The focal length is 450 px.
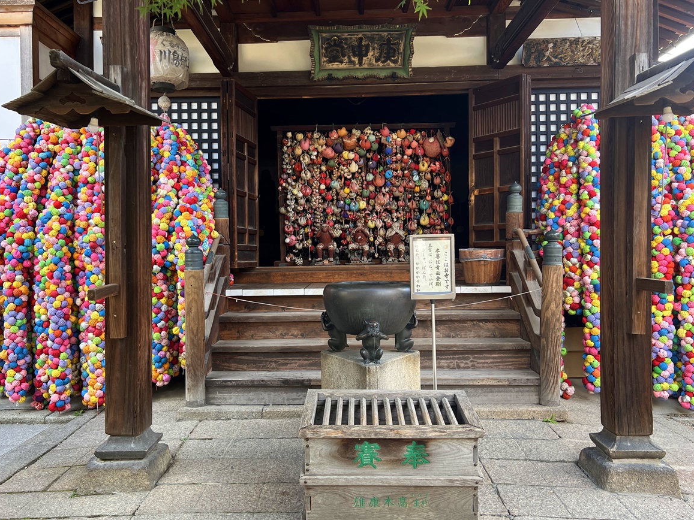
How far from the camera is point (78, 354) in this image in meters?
4.33

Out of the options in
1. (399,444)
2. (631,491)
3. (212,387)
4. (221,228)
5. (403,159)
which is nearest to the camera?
(399,444)

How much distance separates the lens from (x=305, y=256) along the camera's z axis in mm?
7926

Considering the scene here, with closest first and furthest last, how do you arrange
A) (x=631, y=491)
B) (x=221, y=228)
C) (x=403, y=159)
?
(x=631, y=491) < (x=221, y=228) < (x=403, y=159)

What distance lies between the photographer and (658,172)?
415 centimetres

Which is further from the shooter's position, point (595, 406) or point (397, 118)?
point (397, 118)

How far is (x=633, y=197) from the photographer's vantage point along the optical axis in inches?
107

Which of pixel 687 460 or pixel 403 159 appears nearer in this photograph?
pixel 687 460

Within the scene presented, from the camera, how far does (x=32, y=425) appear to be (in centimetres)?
408

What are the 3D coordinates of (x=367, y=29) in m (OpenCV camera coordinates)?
(0.27, -2.94, 5.69)

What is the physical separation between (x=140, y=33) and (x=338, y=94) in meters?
3.46

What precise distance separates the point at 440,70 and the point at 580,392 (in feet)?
13.9

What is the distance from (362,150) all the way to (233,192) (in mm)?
2853

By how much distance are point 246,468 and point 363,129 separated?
6.02m

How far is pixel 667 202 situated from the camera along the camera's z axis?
409cm

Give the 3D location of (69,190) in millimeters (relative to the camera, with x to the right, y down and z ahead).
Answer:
(-2623, -660, 4246)

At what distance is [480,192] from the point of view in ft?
19.5

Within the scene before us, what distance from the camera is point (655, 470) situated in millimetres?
2651

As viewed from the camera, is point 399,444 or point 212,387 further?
point 212,387

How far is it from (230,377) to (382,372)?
187 cm

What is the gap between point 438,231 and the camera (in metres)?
7.57

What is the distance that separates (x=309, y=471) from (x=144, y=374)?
148cm

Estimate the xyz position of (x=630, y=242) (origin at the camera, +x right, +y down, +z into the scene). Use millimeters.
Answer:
(1762, -106, 2761)
